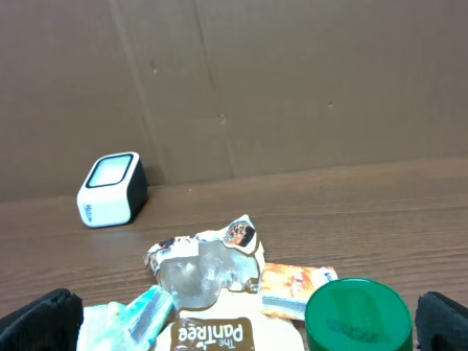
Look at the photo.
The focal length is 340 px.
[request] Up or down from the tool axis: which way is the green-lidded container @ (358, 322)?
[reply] Down.
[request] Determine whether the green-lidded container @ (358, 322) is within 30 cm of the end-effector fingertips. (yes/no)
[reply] Yes.
